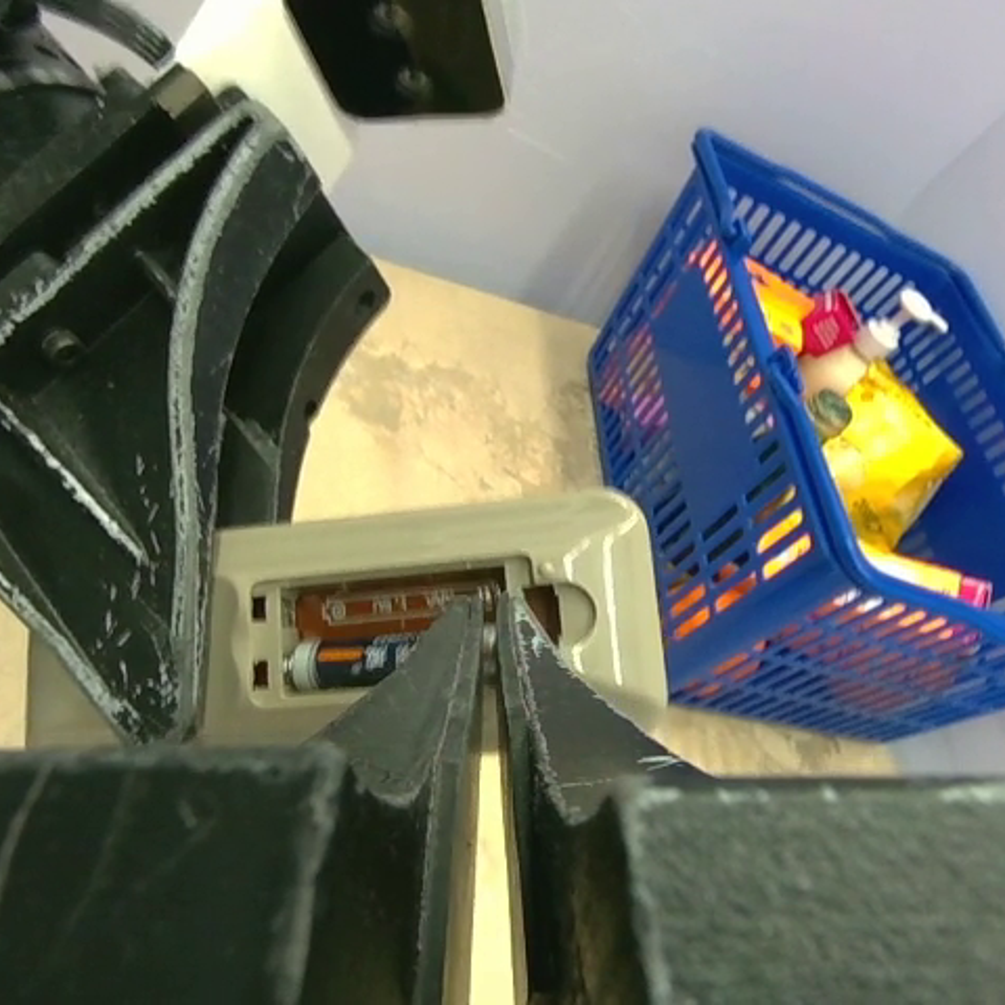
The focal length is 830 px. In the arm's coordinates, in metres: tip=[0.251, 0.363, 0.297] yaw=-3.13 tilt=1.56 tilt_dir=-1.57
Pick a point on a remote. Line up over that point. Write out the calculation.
Remote: at (589, 562)
Spot straight below the gripper: (488, 614)
Gap right in the image ≈ 0.014 m
Gap up in the image ≈ 0.008 m
Image right, in the arm's axes = (cos(yaw), sin(yaw)) = (cos(-3.13), sin(-3.13)) = (-1.000, -0.012)
Image up, in the arm's axes = (-sin(yaw), cos(yaw)) = (0.012, -1.000)
Move = gap right · image right + gap up · image up = 0.014 · (-1.000, -0.012) + 0.008 · (0.012, -1.000) = (-0.014, -0.008) m
Goal = tip + move = (0.251, 0.363) + (-0.014, -0.008) = (0.237, 0.355) m
Distance to move = √((-0.014)² + (-0.008)²) = 0.016 m
Lined up to begin with (within 0.02 m)? 0.016 < 0.02, so yes
